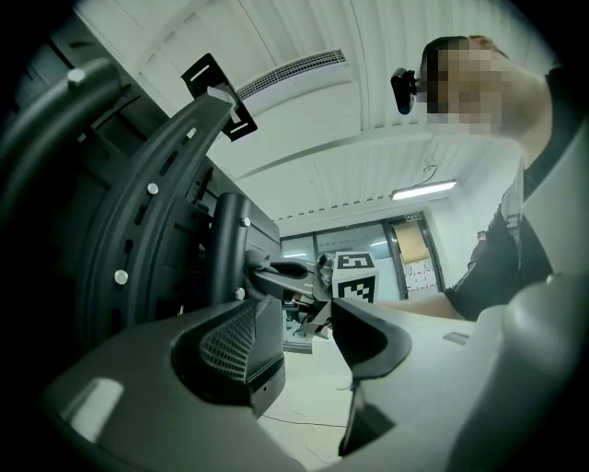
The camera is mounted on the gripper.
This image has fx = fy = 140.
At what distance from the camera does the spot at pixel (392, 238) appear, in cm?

The spot at pixel (392, 238) appears at a camera distance of 272.6 cm.

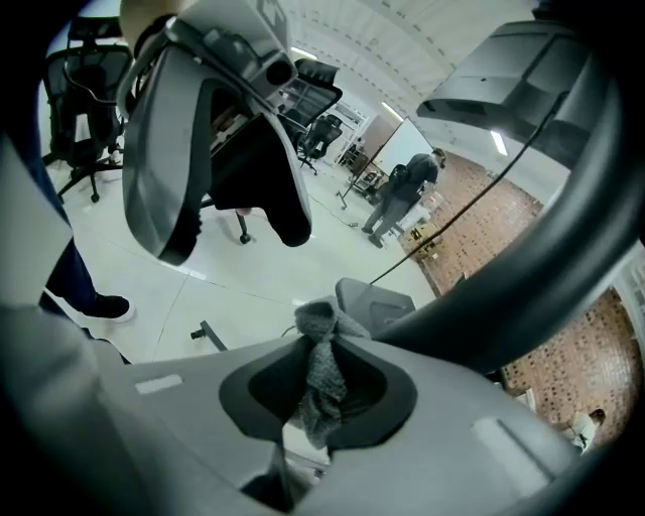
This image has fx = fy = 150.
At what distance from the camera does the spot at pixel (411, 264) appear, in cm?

The spot at pixel (411, 264) appears at a camera distance of 264.3 cm.

